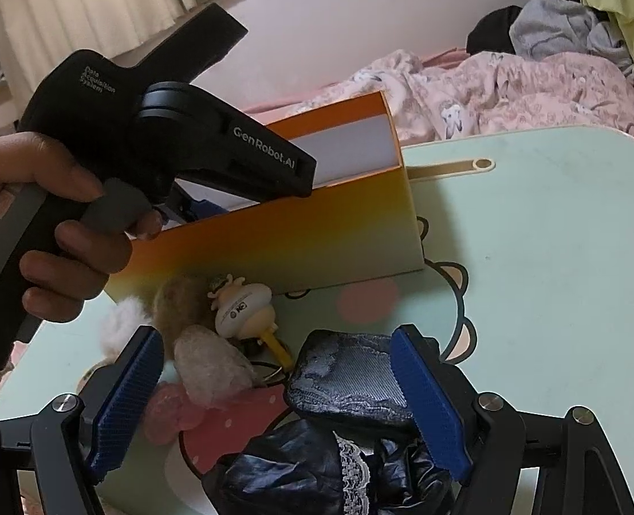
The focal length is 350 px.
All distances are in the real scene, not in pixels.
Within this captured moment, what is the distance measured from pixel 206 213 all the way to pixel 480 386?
7.67 inches

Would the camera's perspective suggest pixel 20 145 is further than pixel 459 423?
Yes

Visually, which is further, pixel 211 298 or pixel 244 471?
pixel 211 298

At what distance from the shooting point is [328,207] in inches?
7.01

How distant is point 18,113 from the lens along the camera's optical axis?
1.602 m

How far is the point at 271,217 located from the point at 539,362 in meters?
0.154

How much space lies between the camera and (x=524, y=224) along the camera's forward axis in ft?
0.646

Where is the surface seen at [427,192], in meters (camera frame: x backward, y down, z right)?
(-0.257, -0.048, 0.085)

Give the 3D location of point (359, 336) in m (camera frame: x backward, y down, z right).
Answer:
(-0.152, 0.035, 0.019)

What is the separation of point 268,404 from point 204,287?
3.13 inches

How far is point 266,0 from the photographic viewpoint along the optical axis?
3.745ft

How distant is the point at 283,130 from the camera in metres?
0.289

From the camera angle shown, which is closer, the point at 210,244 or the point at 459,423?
the point at 459,423

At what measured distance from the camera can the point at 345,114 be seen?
0.894ft

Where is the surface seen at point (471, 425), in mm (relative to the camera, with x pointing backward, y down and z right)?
(-71, 40, 37)

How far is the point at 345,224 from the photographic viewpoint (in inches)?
7.28

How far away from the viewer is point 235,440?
6.18 inches

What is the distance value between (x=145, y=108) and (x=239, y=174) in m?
0.054

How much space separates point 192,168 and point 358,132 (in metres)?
0.170

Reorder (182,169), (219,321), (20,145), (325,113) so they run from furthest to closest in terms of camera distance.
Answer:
(325,113), (219,321), (182,169), (20,145)

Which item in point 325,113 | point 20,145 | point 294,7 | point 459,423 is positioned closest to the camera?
point 459,423

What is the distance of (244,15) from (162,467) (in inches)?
61.27

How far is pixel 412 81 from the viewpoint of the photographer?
2.084ft
